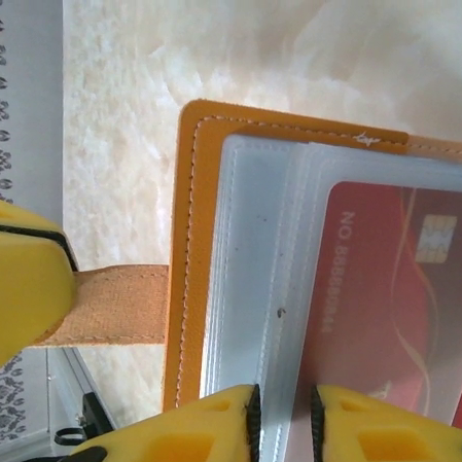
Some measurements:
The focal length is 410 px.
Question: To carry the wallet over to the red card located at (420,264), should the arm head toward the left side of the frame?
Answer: no

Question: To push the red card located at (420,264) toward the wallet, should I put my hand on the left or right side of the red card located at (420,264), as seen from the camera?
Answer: right

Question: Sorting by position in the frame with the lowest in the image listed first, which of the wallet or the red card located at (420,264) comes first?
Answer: the red card

